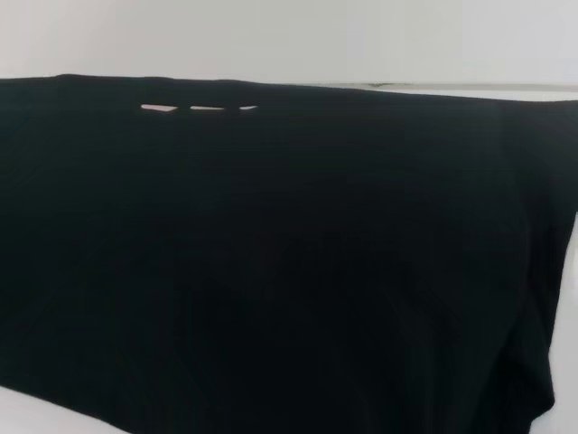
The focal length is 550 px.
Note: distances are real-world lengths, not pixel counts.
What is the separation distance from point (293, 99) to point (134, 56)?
6.93 inches

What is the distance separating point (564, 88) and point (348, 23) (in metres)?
0.17

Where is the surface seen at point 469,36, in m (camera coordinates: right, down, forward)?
(0.116, -0.120, 0.365)

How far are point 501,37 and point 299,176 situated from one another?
159 millimetres

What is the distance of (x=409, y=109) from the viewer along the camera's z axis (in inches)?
13.67

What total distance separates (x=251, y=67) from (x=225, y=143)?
0.249 feet

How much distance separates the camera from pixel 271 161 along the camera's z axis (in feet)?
1.17

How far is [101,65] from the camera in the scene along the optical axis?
48.6cm

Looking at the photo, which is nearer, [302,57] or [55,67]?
[302,57]

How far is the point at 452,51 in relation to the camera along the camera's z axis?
0.36 metres

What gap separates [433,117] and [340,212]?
86 millimetres

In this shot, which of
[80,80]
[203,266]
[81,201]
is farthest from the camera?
[80,80]

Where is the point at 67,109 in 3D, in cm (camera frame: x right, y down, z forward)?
(-19.0, -9.1, 46.1)

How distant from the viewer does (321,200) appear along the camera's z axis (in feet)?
1.07

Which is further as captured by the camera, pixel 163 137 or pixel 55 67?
pixel 55 67

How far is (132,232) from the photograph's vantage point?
1.160 feet

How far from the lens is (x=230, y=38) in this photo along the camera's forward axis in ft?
1.48

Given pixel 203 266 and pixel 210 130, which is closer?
pixel 203 266

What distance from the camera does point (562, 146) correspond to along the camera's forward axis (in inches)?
11.84

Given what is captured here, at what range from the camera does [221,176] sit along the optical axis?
0.36 meters

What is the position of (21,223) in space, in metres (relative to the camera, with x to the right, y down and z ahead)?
(-0.191, 0.004, 0.387)

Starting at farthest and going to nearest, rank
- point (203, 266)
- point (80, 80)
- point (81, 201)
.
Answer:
point (80, 80)
point (81, 201)
point (203, 266)

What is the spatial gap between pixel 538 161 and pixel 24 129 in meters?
0.39
